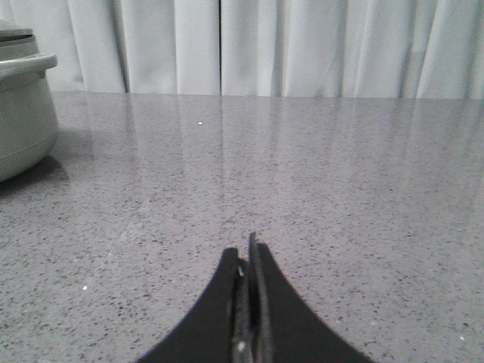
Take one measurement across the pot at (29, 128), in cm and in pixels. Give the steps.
Real size ≈ 14.1 cm
Edges: (29, 29), (29, 167)
Size in pixels = 167 − 29 = 138 px
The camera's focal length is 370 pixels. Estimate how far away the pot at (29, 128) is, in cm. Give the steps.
Distance from the camera = focal length × real size ÷ size in pixels = 370 × 14.1 ÷ 138 = 37.8 cm
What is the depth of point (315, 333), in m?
0.069
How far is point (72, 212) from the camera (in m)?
0.332
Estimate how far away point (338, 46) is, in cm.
71.2
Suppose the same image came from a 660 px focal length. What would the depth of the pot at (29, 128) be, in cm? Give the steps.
Distance from the camera = focal length × real size ÷ size in pixels = 660 × 14.1 ÷ 138 = 67.4 cm
